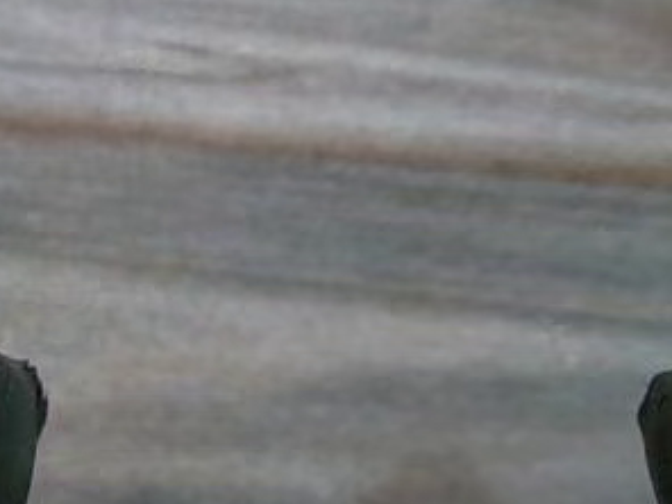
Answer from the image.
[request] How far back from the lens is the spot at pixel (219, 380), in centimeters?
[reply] 13.2 cm.
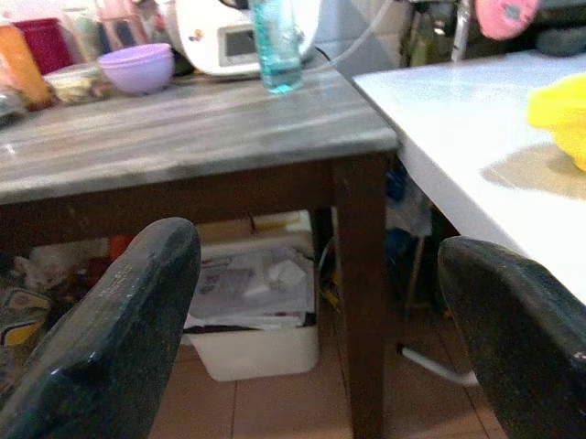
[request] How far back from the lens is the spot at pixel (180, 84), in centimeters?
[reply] 78.8 cm.
